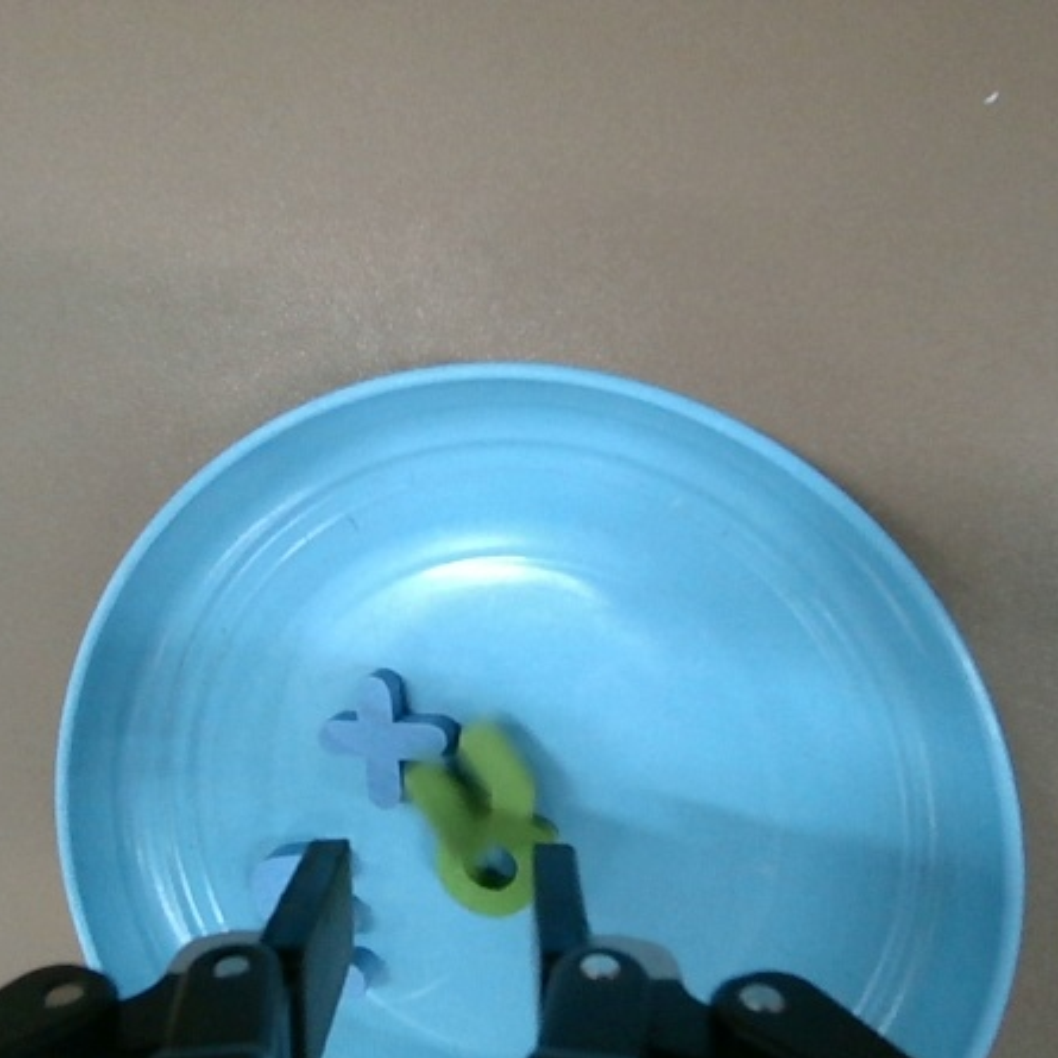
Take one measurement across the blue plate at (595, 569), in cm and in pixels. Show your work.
Actual span ≈ 19.3 cm
Opposite edges: (58, 799), (984, 696)
Span in pixels = √((984 - 58)² + (799 - 696)²) = 932 px
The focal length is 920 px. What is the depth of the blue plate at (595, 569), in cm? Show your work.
Depth = focal length × actual span / span in pixels = 920 × 19.3 / 932 = 19.1 cm
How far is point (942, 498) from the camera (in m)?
0.19
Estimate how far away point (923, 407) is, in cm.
18.6
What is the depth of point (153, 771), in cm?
21.6
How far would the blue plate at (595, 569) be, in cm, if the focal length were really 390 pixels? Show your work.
Depth = focal length × actual span / span in pixels = 390 × 19.3 / 932 = 8.1 cm
